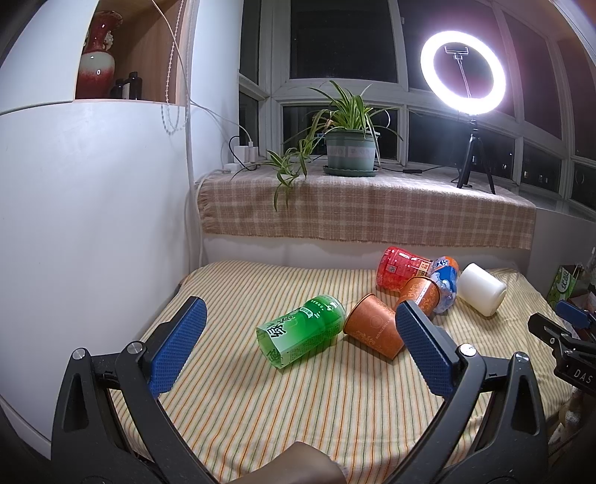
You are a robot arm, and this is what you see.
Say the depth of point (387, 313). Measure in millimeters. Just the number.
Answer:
278
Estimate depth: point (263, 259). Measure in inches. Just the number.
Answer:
22.0
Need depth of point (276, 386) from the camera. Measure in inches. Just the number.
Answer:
9.4
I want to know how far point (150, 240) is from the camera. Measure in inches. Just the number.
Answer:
15.5
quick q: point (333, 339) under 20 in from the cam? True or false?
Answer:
True.
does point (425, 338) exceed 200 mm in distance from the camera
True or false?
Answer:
False.
